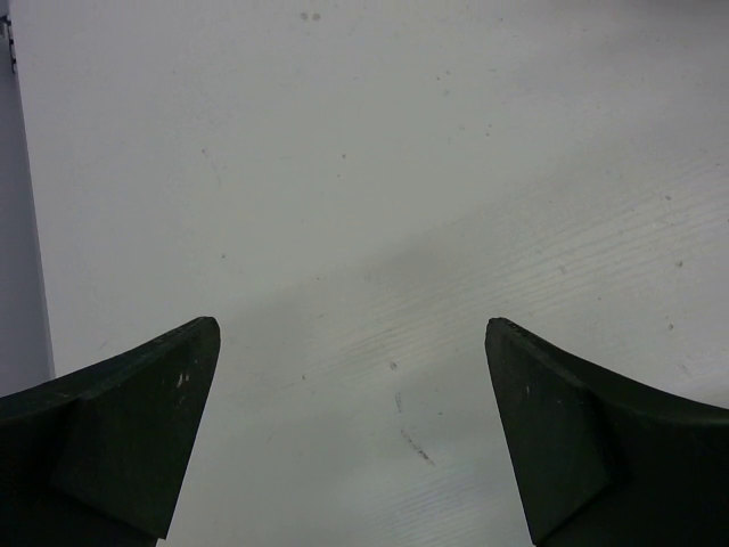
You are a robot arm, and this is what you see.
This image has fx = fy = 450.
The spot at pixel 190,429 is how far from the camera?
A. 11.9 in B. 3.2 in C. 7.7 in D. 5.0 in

D

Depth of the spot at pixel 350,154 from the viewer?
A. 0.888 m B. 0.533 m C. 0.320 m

C

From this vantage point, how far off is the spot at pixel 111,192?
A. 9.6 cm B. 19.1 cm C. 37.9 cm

C

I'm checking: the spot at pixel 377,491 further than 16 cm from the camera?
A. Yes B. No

A

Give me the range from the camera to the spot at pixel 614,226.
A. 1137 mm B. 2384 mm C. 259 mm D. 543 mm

C

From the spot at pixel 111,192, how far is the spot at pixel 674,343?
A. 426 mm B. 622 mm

A

